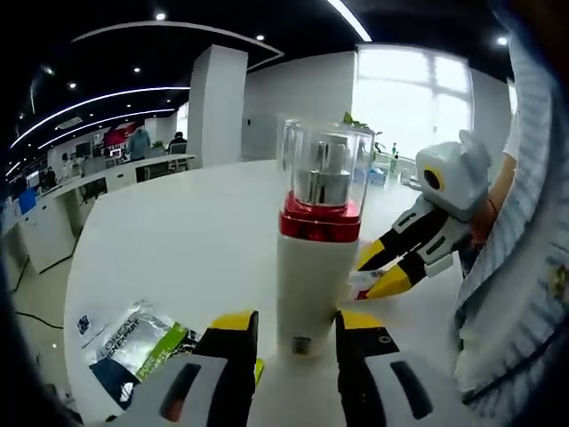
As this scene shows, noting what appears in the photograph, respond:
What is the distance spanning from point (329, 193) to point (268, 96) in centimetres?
367.0

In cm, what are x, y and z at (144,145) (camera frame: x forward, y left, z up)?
(254.2, 288.5, 154.7)

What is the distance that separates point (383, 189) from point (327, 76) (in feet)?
8.275

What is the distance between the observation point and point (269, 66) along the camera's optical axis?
263.2 centimetres

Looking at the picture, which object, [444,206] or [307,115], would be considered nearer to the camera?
[444,206]

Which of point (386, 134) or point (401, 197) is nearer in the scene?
point (401, 197)

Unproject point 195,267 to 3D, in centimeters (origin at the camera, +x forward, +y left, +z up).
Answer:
(21.8, 12.8, -5.5)

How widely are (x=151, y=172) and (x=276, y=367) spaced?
322.0 centimetres

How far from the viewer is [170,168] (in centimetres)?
248.3

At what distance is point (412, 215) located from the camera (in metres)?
0.188

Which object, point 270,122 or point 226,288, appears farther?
point 270,122

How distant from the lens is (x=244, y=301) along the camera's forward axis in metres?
0.180

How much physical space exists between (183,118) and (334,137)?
609.1 centimetres

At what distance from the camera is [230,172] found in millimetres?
806

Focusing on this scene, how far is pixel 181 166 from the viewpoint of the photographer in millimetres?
2498

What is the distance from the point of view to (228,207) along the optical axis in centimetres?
40.8

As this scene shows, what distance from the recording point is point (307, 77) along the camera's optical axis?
7.642ft

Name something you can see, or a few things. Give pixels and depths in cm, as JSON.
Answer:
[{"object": "white round table", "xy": [178, 230], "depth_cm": 29.7}]
